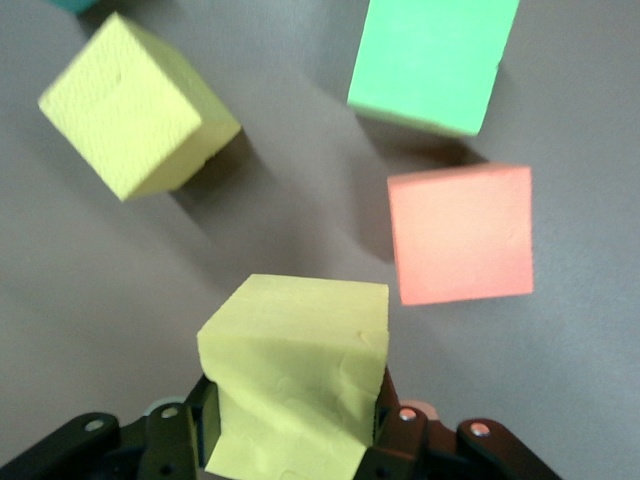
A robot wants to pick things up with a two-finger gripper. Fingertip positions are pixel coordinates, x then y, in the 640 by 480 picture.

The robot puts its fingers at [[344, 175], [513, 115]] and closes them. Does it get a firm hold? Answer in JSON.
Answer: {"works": false, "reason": "slips"}

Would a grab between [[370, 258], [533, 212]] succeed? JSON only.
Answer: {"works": true}

